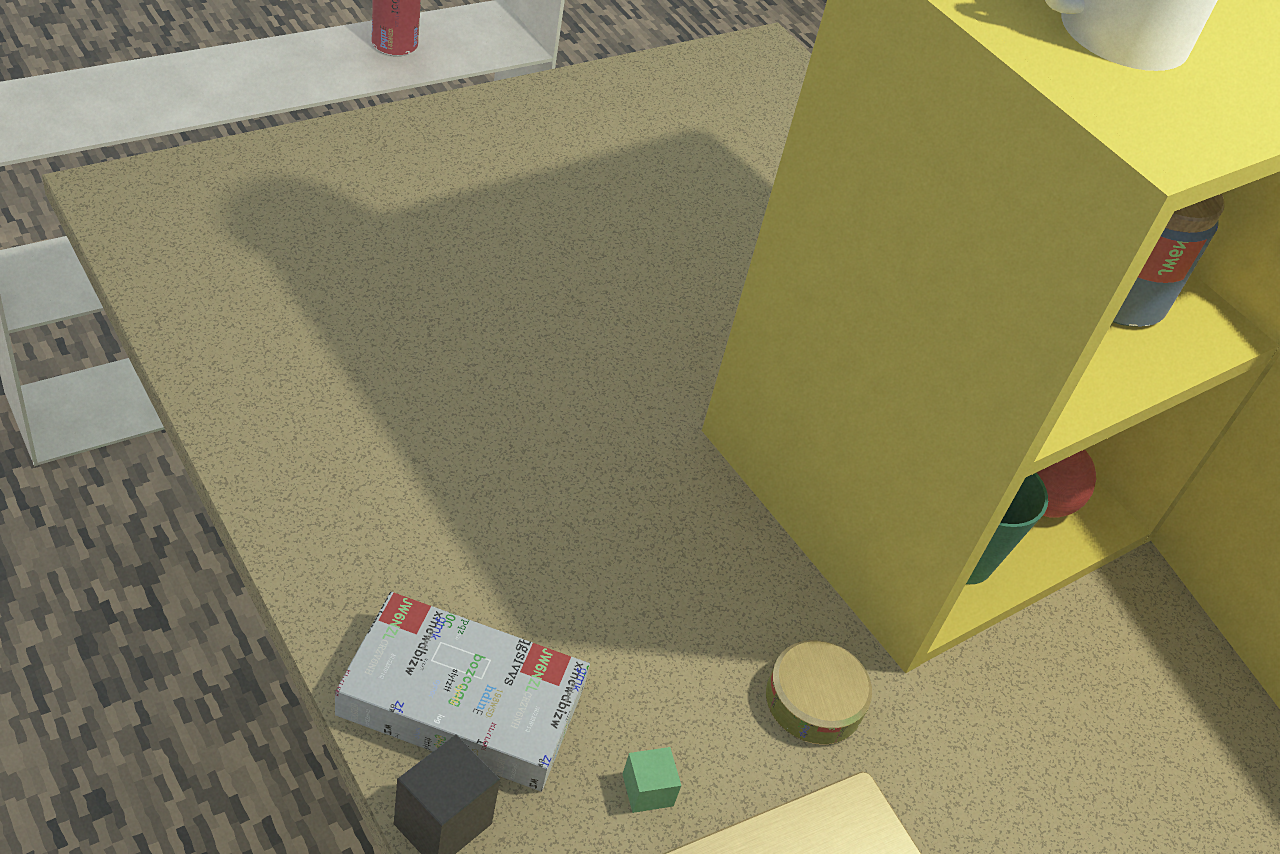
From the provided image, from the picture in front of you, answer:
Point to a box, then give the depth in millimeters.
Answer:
(462, 688), 1126 millimeters

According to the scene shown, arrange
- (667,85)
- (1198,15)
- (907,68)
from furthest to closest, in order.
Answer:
(667,85)
(907,68)
(1198,15)

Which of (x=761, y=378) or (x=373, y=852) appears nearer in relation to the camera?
(x=761, y=378)

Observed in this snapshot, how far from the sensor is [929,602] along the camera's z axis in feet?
3.91

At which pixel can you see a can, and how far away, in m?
(818, 692), 1.182 m

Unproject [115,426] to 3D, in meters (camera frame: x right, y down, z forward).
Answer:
(-0.810, -0.001, 2.207)

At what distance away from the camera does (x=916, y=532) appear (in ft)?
3.85

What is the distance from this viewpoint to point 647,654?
122.1 centimetres

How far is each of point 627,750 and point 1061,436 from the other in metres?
0.42

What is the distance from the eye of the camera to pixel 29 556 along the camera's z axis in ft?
6.67

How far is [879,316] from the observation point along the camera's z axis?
1126mm

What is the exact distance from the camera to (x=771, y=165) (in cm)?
172.3

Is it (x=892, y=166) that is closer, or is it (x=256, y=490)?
(x=892, y=166)

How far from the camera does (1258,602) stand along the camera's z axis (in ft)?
4.23

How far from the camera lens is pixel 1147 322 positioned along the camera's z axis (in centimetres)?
117.9

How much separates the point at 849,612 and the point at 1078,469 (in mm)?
259

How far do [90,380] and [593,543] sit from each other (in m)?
1.29

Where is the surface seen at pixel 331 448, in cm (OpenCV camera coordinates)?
(-28.4, 2.0, 131.6)

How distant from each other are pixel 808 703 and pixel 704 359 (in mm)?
431
